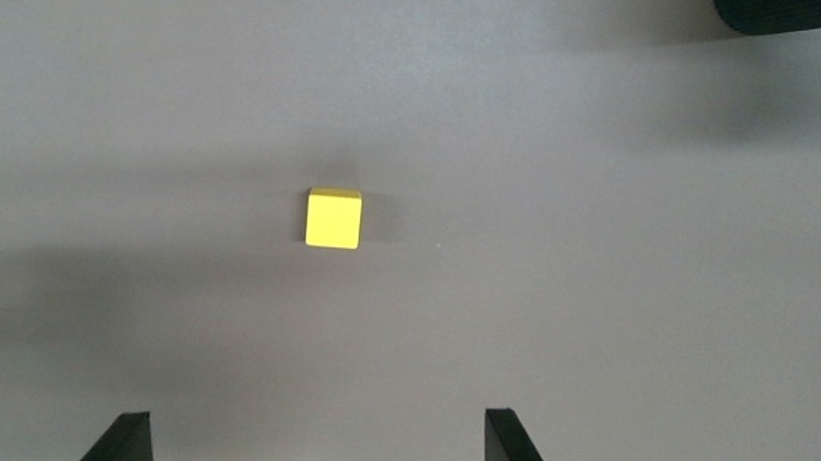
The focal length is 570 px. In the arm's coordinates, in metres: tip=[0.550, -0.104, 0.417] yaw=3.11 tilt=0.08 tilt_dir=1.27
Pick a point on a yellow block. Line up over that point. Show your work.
Yellow block: pixel (334, 211)
Going straight down, the gripper lands at: (349, 201)
Error right in the image ≈ -0.015 m
Error up in the image ≈ -0.008 m
Image right, in the arm's axes = (cos(yaw), sin(yaw)) = (cos(3.11), sin(3.11)) = (-1.000, 0.032)
Image up, in the arm's axes = (-sin(yaw), cos(yaw)) = (-0.032, -1.000)
Move = error right × image right + error up × image up = -0.015 × (-1.000, 0.032) + (-0.008) × (-0.032, -1.000) = (0.015, 0.008) m
Goal = tip + move = (0.550, -0.104) + (0.015, 0.008) = (0.565, -0.096) m
Length of the move = √(0.015² + 0.008²) = 0.017 m
Lined up before moving (within 0.02 m)? 0.017 < 0.02, so yes
